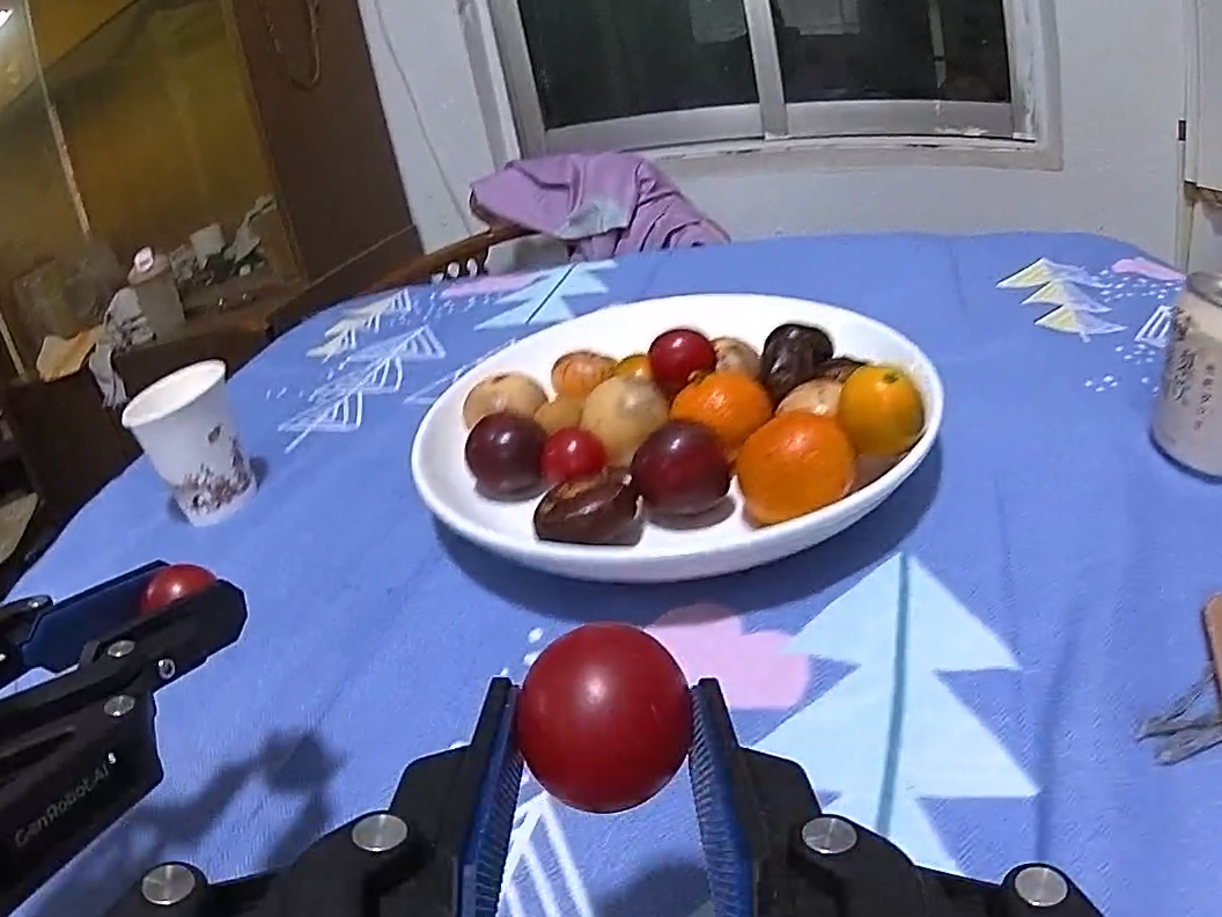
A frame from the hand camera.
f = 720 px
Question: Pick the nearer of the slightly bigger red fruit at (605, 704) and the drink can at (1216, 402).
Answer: the slightly bigger red fruit

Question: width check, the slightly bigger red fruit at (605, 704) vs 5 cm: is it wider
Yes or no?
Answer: no

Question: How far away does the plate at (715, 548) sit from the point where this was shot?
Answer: 23.5 cm

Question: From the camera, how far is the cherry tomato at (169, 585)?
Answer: 17.6 cm

